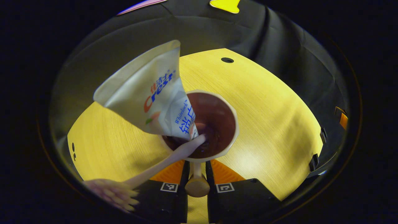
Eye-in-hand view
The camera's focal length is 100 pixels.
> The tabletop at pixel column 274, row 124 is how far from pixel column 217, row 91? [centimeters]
I get 17.7 centimeters.
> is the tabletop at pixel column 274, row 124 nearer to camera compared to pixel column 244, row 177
no
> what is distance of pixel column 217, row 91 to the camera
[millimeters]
246 millimeters or so.
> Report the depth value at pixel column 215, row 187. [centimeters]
That's 6.2 centimeters.
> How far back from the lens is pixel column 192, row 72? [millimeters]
Around 287 millimeters.
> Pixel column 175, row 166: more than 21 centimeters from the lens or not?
no
